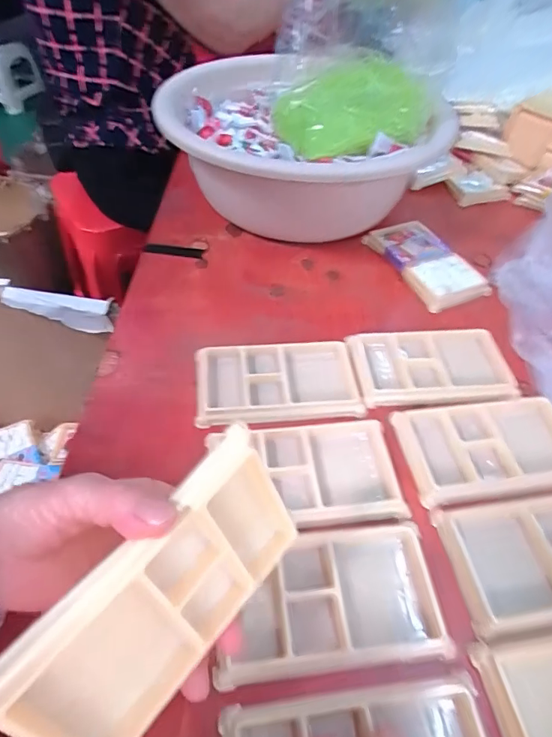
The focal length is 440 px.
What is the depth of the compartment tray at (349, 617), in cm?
26.9
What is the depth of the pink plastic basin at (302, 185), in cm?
53.3
